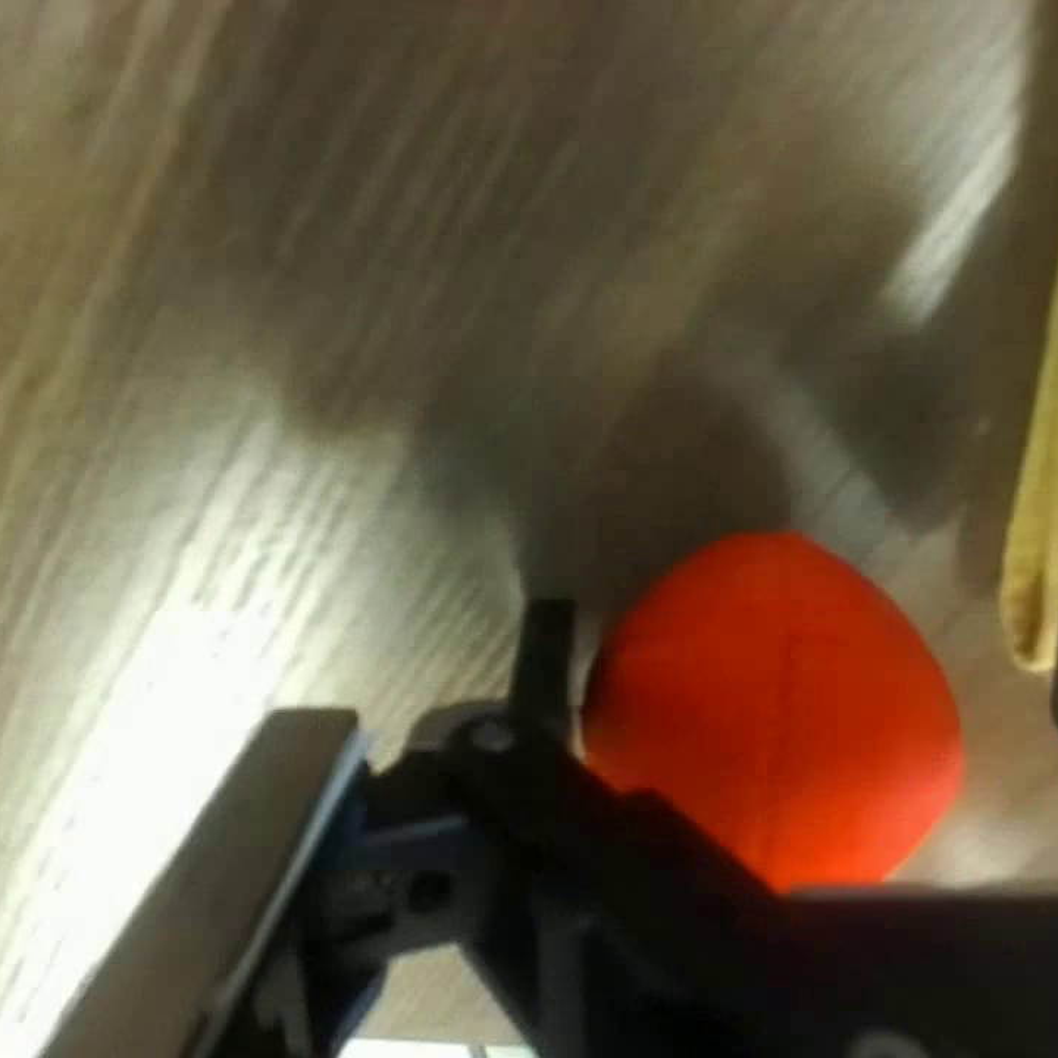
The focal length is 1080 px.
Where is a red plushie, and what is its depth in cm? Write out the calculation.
Position in the image: (782, 707)
Opposite edges: (627, 610), (947, 811)
Size in the image = √((947 − 627)² + (811 − 610)²) = 378 px
Real size ≈ 5.1 cm
Distance from the camera = focal length × real size / size in the image = 1080 × 5.1 / 378 = 14.6 cm
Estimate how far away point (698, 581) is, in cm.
15.0
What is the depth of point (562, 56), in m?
0.111
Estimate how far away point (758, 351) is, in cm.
14.0
